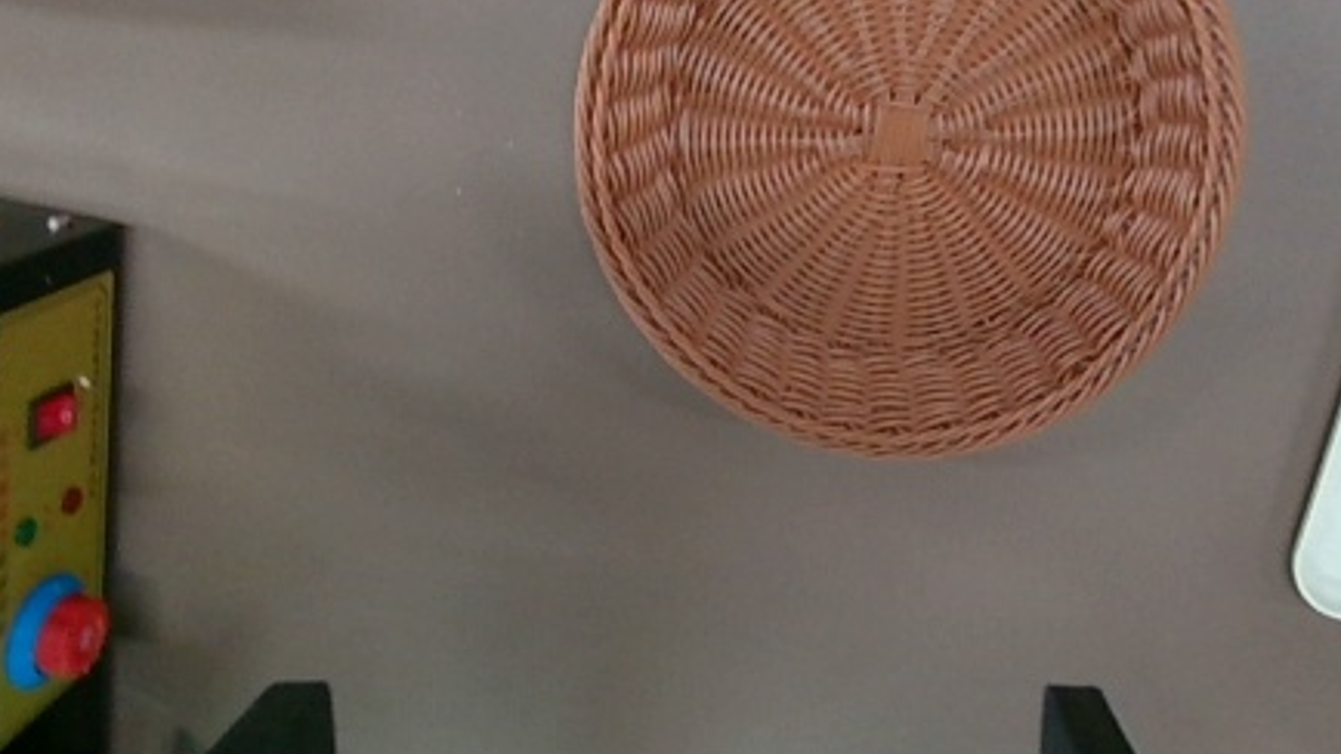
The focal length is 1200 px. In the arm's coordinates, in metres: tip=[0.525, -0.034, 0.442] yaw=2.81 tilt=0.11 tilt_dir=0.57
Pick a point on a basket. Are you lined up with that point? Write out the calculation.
Basket: at (909, 118)
Where the gripper would land: (818, 202)
Error right in the picture ≈ 0.043 m
Error up in the picture ≈ 0.040 m
Picture right, in the arm's axes = (cos(yaw), sin(yaw)) = (cos(2.81), sin(2.81)) = (-0.946, 0.326)
Picture up, in the arm's axes = (-sin(yaw), cos(yaw)) = (-0.326, -0.946)
Move = error right × picture right + error up × picture up = 0.043 × (-0.946, 0.326) + 0.040 × (-0.326, -0.946) = (-0.054, -0.024) m
Target = tip + move = (0.525, -0.034) + (-0.054, -0.024) = (0.471, -0.058) m
Distance to move = √((-0.054)² + (-0.024)²) = 0.059 m
Lined up (within 0.02 m)? 0.059 ≥ 0.02, so no
